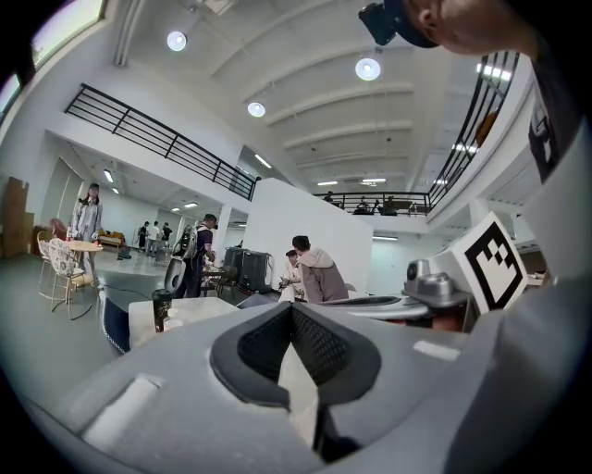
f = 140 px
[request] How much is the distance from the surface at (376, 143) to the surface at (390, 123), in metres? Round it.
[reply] 1.0 m
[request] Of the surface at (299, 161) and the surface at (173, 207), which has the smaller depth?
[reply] The surface at (173, 207)
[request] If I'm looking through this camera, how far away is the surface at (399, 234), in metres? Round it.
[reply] 4.5 m
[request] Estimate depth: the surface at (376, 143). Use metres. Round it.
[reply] 4.6 m
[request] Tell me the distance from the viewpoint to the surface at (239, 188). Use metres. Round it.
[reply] 4.6 m
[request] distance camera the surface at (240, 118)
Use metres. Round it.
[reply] 3.9 m
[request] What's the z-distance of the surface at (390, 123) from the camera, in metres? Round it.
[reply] 3.6 m
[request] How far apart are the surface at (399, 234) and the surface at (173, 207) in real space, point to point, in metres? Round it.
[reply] 9.0 m
